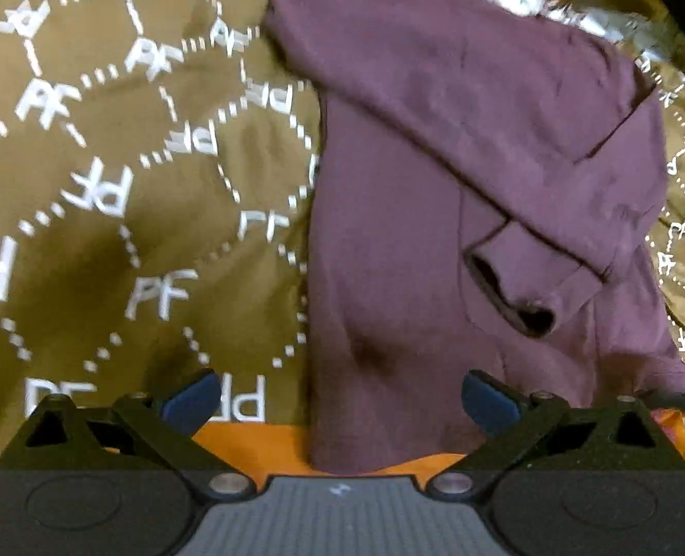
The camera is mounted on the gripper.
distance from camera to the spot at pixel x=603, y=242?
That's 282 millimeters.
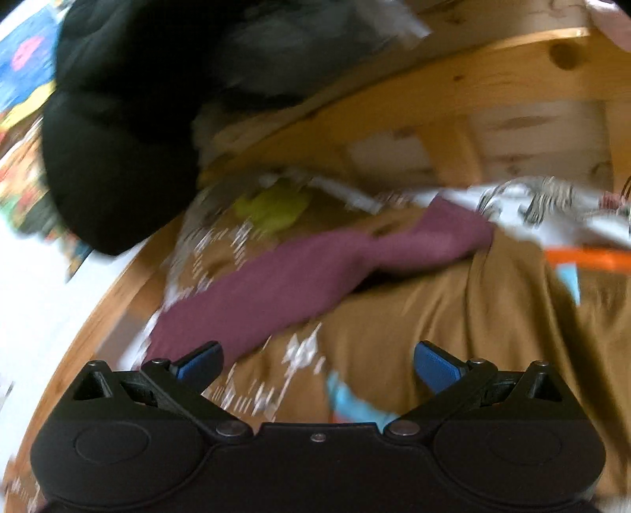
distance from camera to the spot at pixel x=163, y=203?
That's 334 millimeters.
